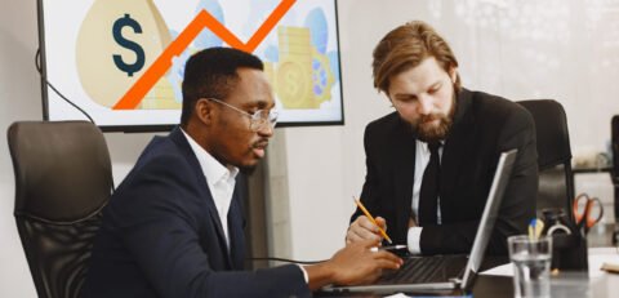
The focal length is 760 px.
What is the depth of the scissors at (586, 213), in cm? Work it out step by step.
Opposite edges: (586, 193), (586, 232)
Real span parallel to the image plane ≈ 7.1 cm
Span in the image = 232 - 193 = 39 px
Depth = focal length × real span / span in the image = 760 × 7.1 / 39 = 138.4 cm
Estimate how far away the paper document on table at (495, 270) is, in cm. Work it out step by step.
Opposite edges: (480, 273), (514, 273)
Real span parallel to the image plane ≈ 7.3 cm
Span in the image = 514 - 480 = 34 px
Depth = focal length × real span / span in the image = 760 × 7.3 / 34 = 163.2 cm
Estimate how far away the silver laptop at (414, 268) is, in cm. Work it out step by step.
Opposite edges: (327, 291), (516, 149)
Real span parallel to the image plane ≈ 44.1 cm
Span in the image = √((516 - 327)² + (291 - 149)²) = 236 px
Depth = focal length × real span / span in the image = 760 × 44.1 / 236 = 142.0 cm
